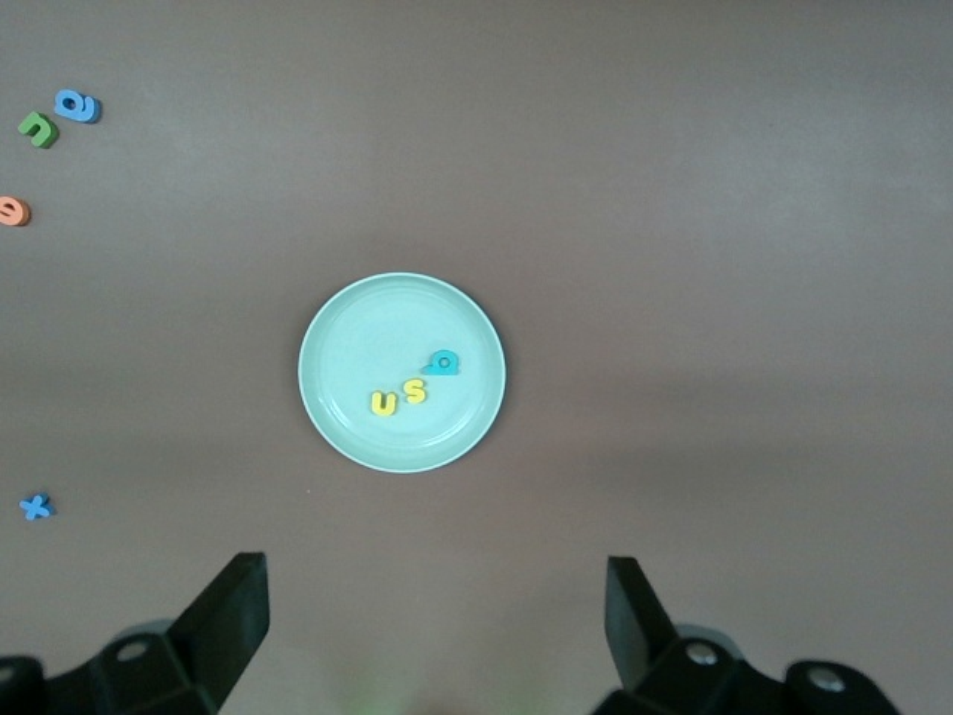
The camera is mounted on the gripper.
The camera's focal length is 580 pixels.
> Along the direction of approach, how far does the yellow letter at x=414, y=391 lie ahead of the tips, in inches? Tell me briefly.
Around 16.2 inches forward.
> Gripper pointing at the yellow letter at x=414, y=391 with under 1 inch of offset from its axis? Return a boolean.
false
